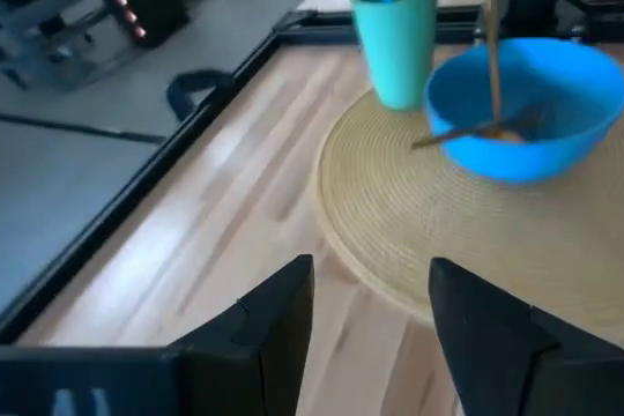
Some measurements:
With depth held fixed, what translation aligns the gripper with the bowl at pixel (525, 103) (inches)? 6.2 inches to the right, 1.2 inches up
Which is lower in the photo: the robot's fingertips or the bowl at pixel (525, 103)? the robot's fingertips
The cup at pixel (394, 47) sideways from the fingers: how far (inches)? 1.5 inches to the right
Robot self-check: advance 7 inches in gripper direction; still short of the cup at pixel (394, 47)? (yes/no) yes
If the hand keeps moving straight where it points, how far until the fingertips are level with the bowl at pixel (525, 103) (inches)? ~10.4 inches
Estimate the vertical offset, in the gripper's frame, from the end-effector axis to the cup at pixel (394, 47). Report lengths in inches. 3.2 inches up
